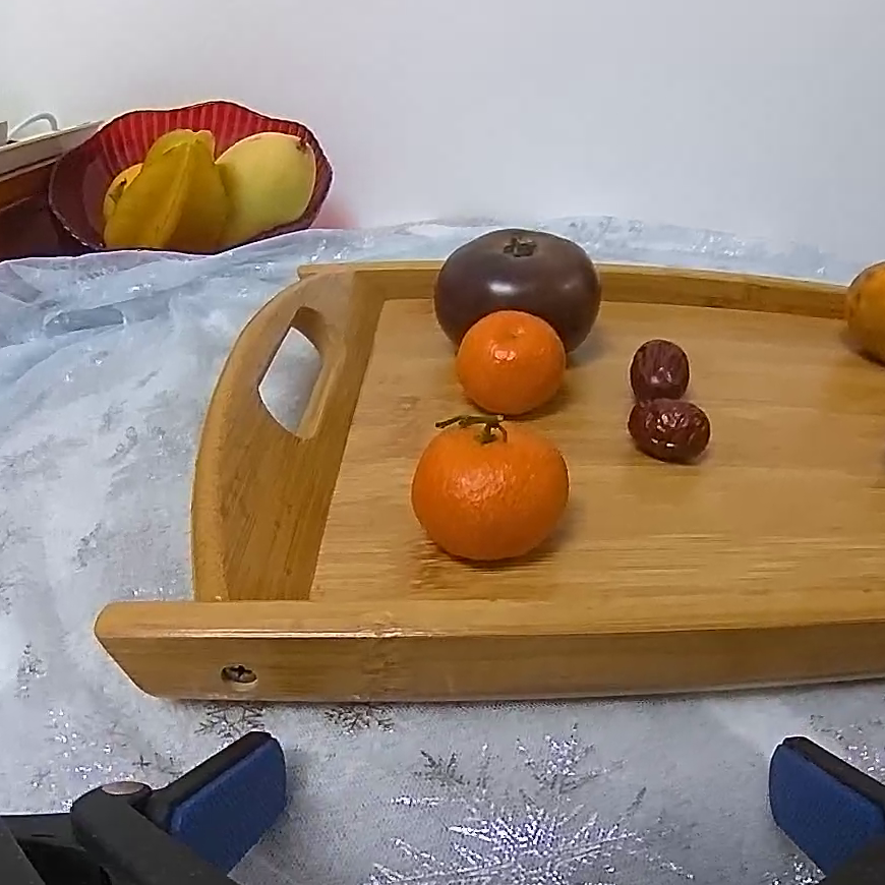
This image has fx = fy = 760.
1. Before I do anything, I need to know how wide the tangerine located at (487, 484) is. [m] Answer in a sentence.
A gripper closing on the tangerine located at (487, 484) needs an opening of about 0.039 m.
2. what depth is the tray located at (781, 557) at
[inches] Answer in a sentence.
The distance from the camera to the tray located at (781, 557) is 8.0 in.
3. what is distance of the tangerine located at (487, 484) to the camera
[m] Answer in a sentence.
In this image, the depth of the tangerine located at (487, 484) is roughly 0.180 m.
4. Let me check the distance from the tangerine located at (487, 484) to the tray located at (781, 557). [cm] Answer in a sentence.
The tangerine located at (487, 484) and the tray located at (781, 557) are 8.4 cm apart.
